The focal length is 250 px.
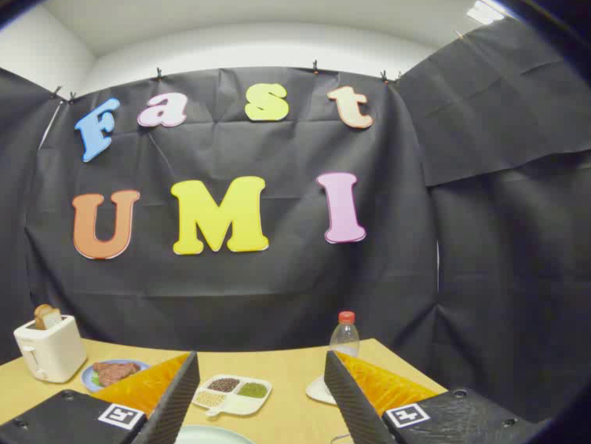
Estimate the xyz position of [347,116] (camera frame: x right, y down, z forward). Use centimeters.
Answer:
(24.7, -55.5, 105.2)

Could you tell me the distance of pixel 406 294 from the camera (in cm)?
91.7

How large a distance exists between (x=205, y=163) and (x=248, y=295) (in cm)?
58.6

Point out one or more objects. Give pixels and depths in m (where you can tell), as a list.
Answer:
- tabletop (293, 427): 0.303 m
- red cap (347, 318): 0.444 m
- white divided dish (233, 395): 0.398 m
- white toaster (50, 348)

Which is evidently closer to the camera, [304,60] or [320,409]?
[320,409]

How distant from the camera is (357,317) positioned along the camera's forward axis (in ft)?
2.98

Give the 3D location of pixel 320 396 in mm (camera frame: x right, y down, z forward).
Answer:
(65, 409, 402)

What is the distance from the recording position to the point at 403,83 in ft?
3.54

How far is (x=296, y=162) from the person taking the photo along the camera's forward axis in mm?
974

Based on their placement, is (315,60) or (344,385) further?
(315,60)

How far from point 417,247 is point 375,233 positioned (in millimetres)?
197

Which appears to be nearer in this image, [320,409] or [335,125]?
[320,409]

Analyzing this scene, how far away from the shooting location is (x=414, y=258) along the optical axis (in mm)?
941

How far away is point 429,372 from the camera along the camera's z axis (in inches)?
32.32

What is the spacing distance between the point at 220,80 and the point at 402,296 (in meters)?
1.37

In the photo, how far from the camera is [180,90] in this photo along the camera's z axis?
0.95 m

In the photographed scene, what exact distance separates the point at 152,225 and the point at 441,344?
1.29 m

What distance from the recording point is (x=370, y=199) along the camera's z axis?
0.99 m
